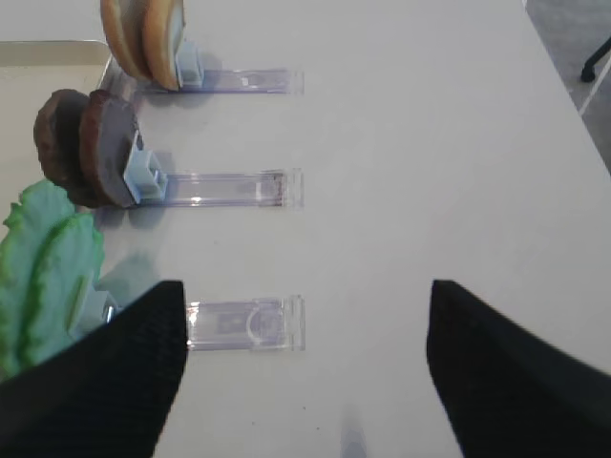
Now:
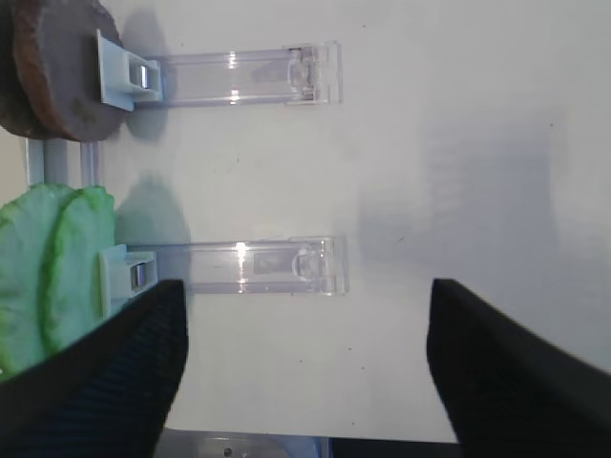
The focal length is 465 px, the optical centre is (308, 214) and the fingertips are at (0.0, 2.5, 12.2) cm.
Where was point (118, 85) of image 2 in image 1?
[138, 170]
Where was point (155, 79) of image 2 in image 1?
[162, 183]
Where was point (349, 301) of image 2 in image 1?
[306, 357]
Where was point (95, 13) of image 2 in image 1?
[134, 130]
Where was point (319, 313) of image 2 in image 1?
[274, 370]
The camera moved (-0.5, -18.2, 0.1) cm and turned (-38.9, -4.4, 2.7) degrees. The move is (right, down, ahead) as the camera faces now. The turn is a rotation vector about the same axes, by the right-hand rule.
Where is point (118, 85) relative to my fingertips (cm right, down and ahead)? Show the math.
Match in image 1: (138, 170)
Lens distortion: small
Corrected for the turn = (138, 170) rotated by (38.9, 4.4, -2.7) degrees = (112, -218)
Disparity in y = -218 - 85 = -303 px
Pixels from centre = -218 - 214 = -432 px
Depth = (focal length × move down - pixels from centre × move ahead) / disparity = (465 × (-18.2) - (-432) × 0.1) / (-303) = (-8463 - (-43.2)) / (-303) = -8419.8 / (-303) = 27.8 cm
Right of the camera ≈ -11.2 cm
Down from the camera ≈ -7.7 cm
From the fingertips = (right, down, depth) - fingertips = (-11.2, -7.7, 27.8) - (0.0, 2.5, 12.2) = (-11.2, -10.2, 15.6) cm
Would closing now pinch that exact spot? no
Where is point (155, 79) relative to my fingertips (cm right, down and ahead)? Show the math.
Match in image 1: (162, 183)
Lens distortion: small
Corrected for the turn = (162, 183) rotated by (38.9, 4.4, -2.7) degrees = (148, -198)
Disparity in y = -198 - 79 = -277 px
Pixels from centre = -198 - 214 = -412 px
Depth = (focal length × move down - pixels from centre × move ahead) / disparity = (465 × (-18.2) - (-412) × 0.1) / (-277) = (-8463 - (-41.2)) / (-277) = -8421.8 / (-277) = 30.4 cm
Right of the camera = (x - centre x) × depth / focal length = (155 - 308) × 30.4 / 465 = -10.0 cm
Down from the camera = (y - centre y) × depth / focal length = (79 - 214) × 30.4 / 465 = -8.8 cm
From the fingertips = (right, down, depth) - fingertips = (-10.0, -8.8, 30.4) - (0.0, 2.5, 12.2) = (-10.0, -11.3, 18.2) cm
Would closing now pinch that exact spot? no
